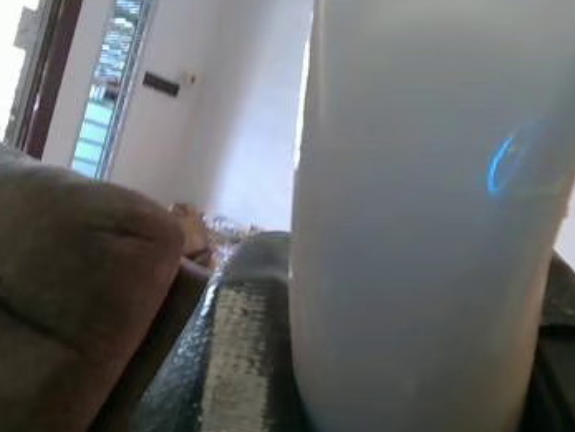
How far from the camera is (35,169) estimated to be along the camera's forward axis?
1051 mm

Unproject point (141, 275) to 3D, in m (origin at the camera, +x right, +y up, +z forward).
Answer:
(-0.194, -0.080, 0.891)

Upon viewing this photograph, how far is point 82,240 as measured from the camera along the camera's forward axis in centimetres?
93.4

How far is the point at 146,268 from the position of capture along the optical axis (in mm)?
895

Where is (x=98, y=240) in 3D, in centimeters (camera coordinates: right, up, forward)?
(-25.9, -3.5, 92.1)

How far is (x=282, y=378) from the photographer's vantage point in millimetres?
59

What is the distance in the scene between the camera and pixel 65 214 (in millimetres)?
989

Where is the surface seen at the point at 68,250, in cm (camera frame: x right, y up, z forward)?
(-30.5, -4.9, 93.6)

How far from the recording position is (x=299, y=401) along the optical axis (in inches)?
2.34

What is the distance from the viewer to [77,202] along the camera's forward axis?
993 millimetres

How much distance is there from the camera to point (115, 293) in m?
0.88

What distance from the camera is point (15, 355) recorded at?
89.9 cm
